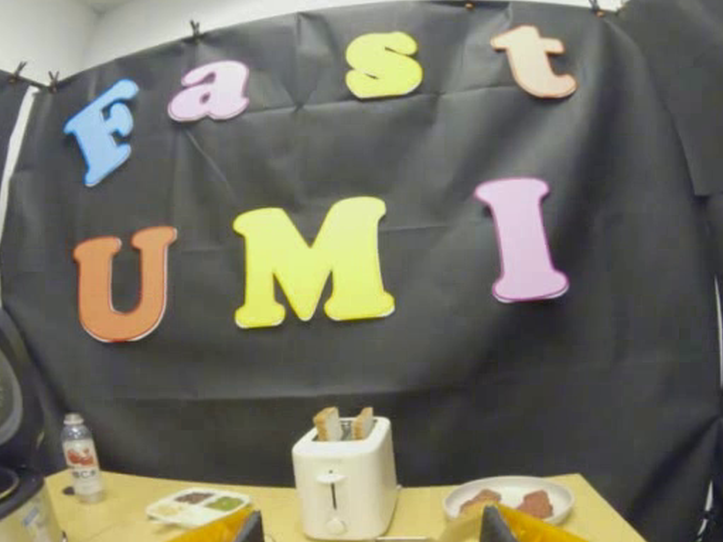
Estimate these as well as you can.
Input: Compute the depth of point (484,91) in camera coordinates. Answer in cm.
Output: Approximately 103.6 cm.
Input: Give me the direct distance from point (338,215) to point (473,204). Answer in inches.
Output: Approximately 11.8 in.
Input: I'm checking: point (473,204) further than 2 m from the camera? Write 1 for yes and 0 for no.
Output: 0
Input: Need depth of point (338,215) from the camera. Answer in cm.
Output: Approximately 102.5 cm.
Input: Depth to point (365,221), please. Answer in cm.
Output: Approximately 101.1 cm.
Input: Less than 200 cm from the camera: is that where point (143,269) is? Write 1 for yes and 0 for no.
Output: 1
